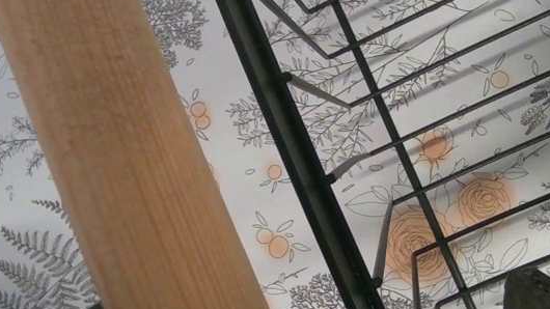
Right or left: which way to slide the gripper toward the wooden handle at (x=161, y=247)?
Hmm, left.

